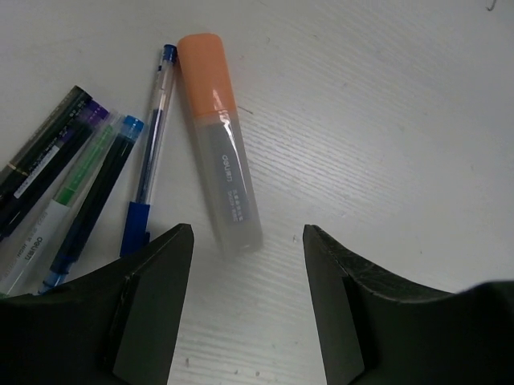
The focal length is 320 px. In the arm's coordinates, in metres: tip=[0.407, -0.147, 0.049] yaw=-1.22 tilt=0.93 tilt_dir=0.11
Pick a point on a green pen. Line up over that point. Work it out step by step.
Green pen: pixel (81, 172)
Where the gripper would land: (233, 226)
Error right in the picture ≈ -0.077 m
Error up in the picture ≈ 0.029 m
Picture right, in the arm's axes = (cos(yaw), sin(yaw)) = (cos(-1.22), sin(-1.22)) = (0.344, -0.939)
Picture up, in the arm's axes = (-sin(yaw), cos(yaw)) = (0.939, 0.344)
Move = error right · picture right + error up · picture up = -0.077 · (0.344, -0.939) + 0.029 · (0.939, 0.344) = (0.001, 0.082) m
Goal = tip + move = (0.407, -0.147) + (0.001, 0.082) = (0.408, -0.065) m
Distance to move = √(0.001² + 0.082²) = 0.082 m
Already lined up (within 0.02 m)? 0.082 ≥ 0.02, so no
